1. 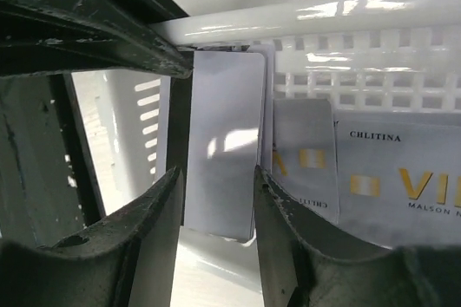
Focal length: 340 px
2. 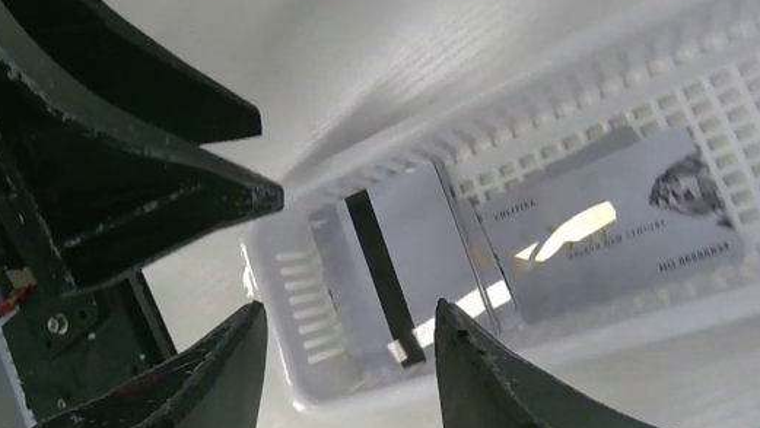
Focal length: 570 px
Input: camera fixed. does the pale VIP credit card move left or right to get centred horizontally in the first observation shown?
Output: left
